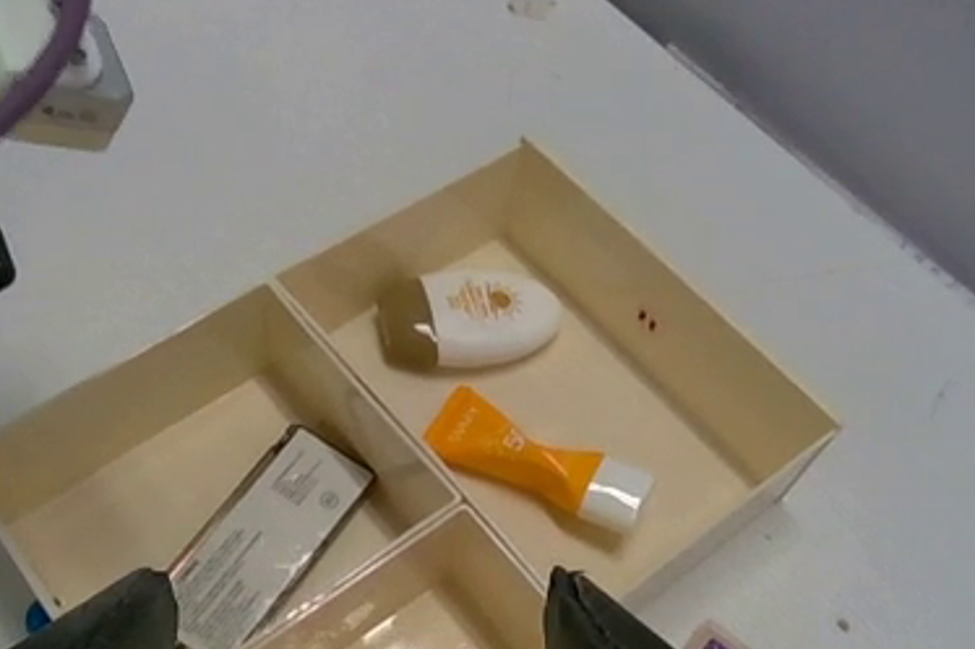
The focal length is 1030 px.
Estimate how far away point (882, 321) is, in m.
0.59
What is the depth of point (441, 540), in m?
0.45
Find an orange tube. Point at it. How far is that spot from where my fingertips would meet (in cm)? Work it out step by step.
Where the fingertips would meet: at (358, 595), depth ≈ 14.9 cm
Orange tube: at (473, 439), depth ≈ 50.9 cm
Ahead = object depth - fingertip depth = 50.9 - 14.9 = 36.0 cm
Right of the fingertips ≈ 4.1 cm
Down from the fingertips ≈ -3.8 cm
Distance = sqrt(ahead^2 + right^2 + down^2) = sqrt(36.0^2 + 4.1^2 + (-3.8)^2) = 36.4 cm
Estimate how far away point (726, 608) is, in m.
0.50
